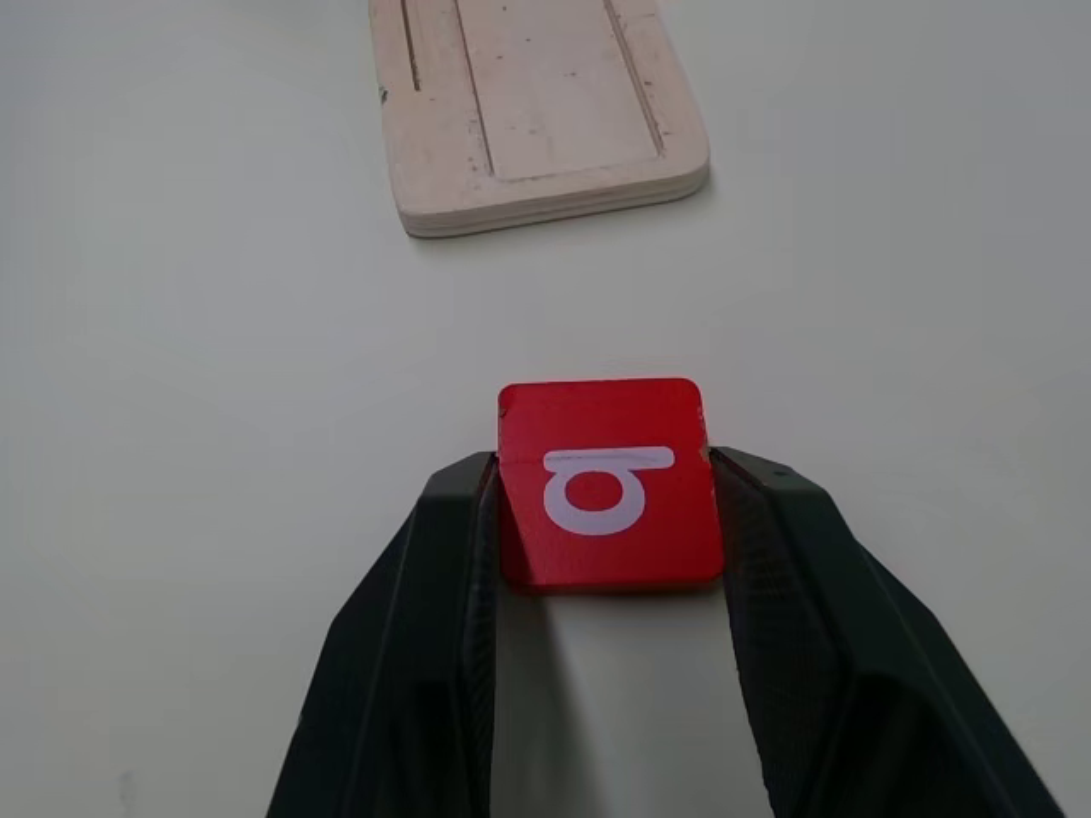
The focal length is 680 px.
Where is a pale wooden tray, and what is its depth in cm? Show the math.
Location: (532, 109)
Opposite edges: (384, 121), (685, 83)
Apparent span = √((685 − 384)² + (121 − 83)²) = 303 px
Physical span ≈ 5.8 cm
Depth = focal length × physical span / apparent span = 680 × 5.8 / 303 = 13.0 cm
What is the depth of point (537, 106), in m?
0.13
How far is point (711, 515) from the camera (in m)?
0.09
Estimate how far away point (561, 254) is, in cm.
12.3
